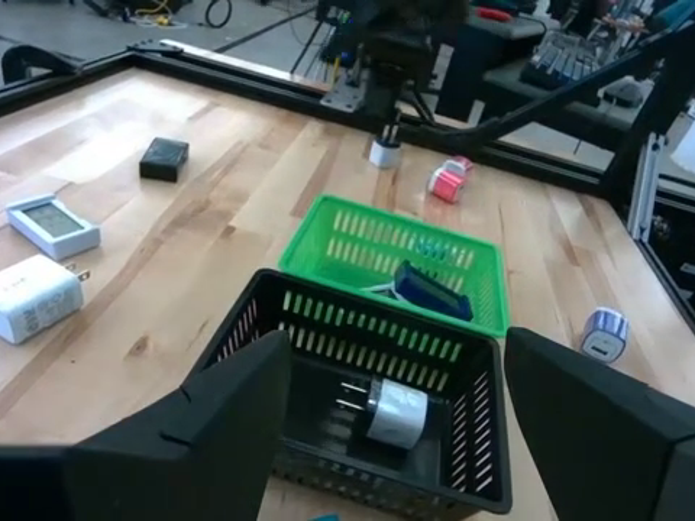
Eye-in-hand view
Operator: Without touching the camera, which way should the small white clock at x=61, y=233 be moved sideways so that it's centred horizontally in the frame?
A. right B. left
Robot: A. right
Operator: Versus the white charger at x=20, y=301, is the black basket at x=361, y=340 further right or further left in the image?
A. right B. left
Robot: A. right
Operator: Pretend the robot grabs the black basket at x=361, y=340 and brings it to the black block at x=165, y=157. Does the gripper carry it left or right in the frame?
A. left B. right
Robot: A. left
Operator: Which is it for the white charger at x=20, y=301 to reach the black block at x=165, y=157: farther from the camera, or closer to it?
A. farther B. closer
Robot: A. farther
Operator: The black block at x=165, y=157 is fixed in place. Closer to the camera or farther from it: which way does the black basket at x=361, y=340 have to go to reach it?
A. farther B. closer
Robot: A. farther
